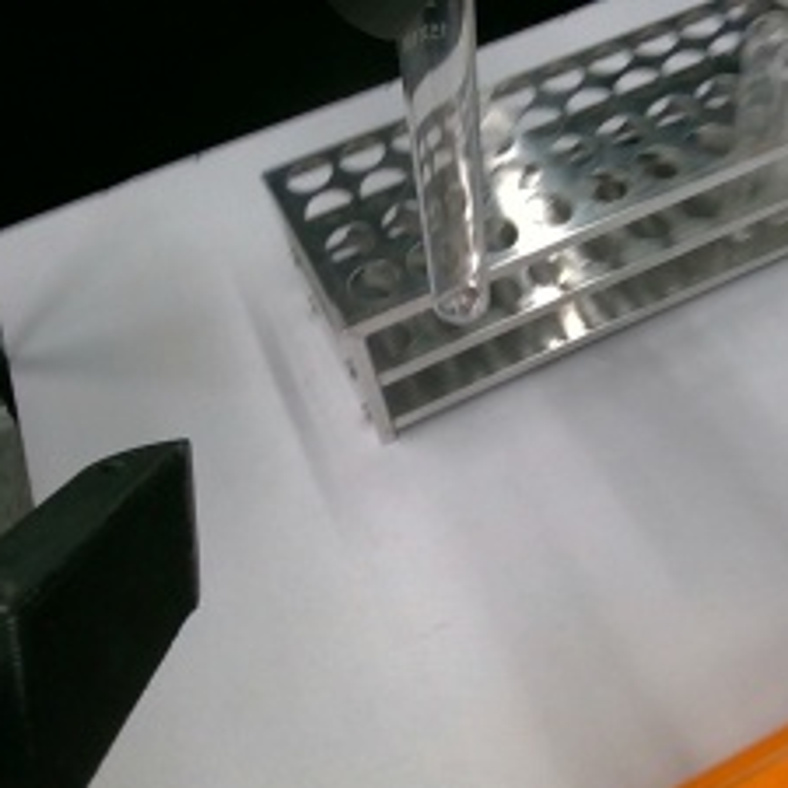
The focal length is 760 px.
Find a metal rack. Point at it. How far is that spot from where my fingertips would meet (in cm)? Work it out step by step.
Where the fingertips would meet: at (490, 479), depth: about 11.2 cm
Metal rack: at (646, 208), depth: about 27.8 cm
Ahead = object depth - fingertip depth = 27.8 - 11.2 = 16.6 cm
Right of the fingertips: about 7.1 cm
Down from the fingertips: about -8.7 cm
Distance = sqrt(ahead^2 + right^2 + down^2) = sqrt(16.6^2 + 7.1^2 + (-8.7)^2) = 20.0 cm
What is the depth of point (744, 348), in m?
0.321
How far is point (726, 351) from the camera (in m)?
0.322
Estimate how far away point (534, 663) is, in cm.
25.9
